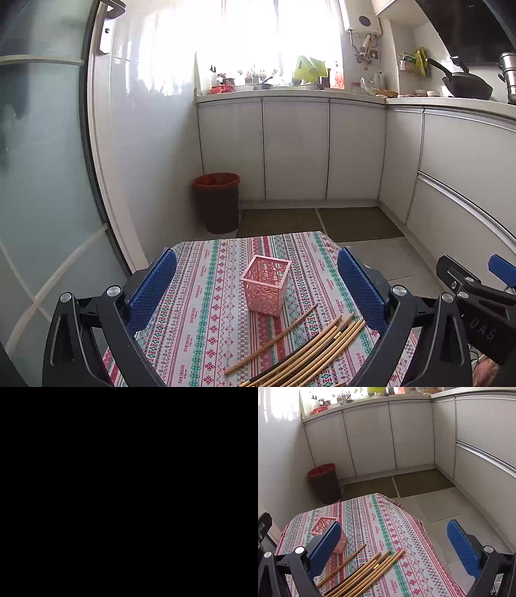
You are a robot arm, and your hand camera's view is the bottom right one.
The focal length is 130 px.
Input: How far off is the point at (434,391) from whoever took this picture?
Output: 1015 mm.
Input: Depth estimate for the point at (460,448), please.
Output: 762 mm.
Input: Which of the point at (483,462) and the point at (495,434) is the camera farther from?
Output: The point at (483,462).
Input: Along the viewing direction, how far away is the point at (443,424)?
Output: 896 mm.
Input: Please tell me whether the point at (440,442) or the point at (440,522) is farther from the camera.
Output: The point at (440,442).
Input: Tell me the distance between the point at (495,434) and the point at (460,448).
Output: 347 mm.
